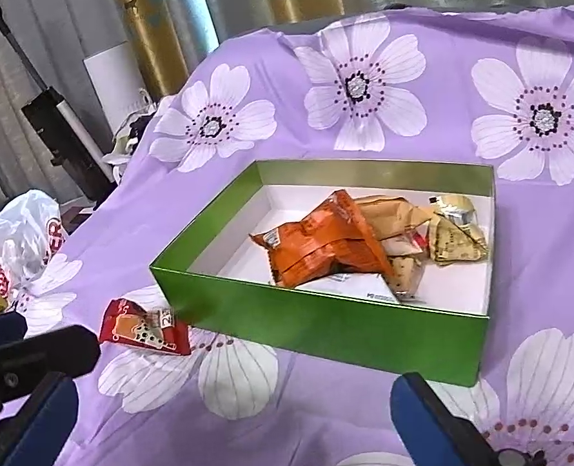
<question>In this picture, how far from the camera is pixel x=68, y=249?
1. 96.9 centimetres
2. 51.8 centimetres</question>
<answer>2</answer>
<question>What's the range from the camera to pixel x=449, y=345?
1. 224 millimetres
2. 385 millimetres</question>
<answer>1</answer>
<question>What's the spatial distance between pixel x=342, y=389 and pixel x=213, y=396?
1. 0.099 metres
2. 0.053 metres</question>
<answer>1</answer>
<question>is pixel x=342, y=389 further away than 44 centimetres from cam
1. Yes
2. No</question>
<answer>2</answer>
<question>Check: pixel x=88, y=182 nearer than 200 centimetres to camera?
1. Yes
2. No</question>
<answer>1</answer>
